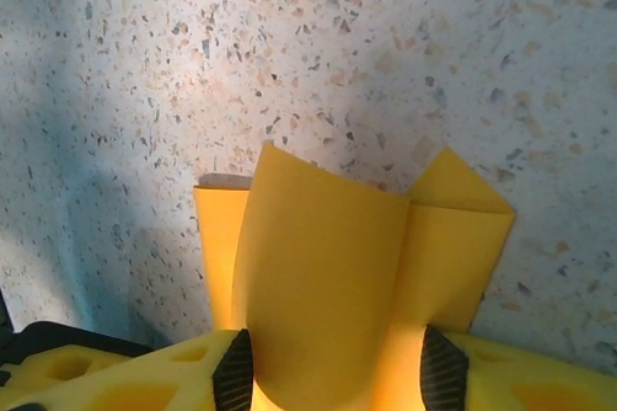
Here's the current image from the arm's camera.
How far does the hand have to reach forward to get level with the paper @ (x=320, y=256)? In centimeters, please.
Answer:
1.2
